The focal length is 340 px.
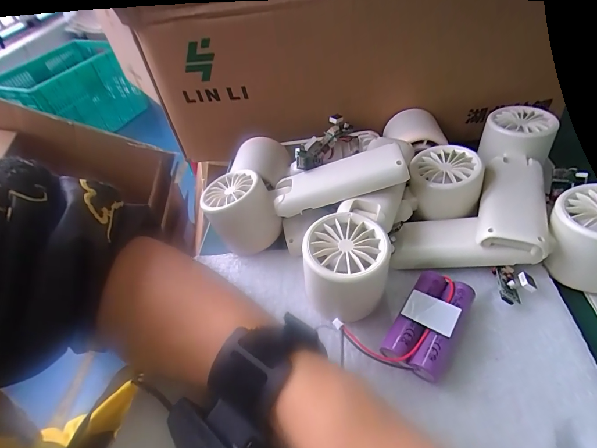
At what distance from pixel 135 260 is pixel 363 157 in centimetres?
18.2

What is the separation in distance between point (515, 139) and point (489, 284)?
0.453ft

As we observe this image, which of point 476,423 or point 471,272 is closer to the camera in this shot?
point 476,423

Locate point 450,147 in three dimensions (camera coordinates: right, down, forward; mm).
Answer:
(127, -64, 281)

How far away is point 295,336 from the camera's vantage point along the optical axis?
0.165 metres

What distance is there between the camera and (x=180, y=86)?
330 millimetres

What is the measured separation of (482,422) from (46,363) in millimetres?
259

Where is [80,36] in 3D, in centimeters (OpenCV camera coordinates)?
(-138.9, -119.1, 214.4)

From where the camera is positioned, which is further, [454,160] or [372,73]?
[372,73]

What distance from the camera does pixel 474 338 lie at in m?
0.215

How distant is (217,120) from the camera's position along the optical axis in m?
0.375

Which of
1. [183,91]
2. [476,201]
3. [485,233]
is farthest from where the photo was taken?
[183,91]

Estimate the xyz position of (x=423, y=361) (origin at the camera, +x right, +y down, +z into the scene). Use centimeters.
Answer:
(7.2, 7.9, 19.4)

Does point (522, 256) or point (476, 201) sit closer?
point (522, 256)

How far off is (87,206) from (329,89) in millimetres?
254

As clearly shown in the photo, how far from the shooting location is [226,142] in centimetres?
40.9

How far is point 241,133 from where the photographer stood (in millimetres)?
391

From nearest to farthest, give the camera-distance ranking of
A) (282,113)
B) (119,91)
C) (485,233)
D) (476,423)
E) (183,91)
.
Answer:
(476,423) → (485,233) → (183,91) → (282,113) → (119,91)

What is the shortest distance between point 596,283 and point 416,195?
0.436ft

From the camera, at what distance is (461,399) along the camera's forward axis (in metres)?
0.193

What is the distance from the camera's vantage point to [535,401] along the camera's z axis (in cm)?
18.9

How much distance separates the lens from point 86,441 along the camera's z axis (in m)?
0.310

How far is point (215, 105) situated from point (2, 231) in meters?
0.228
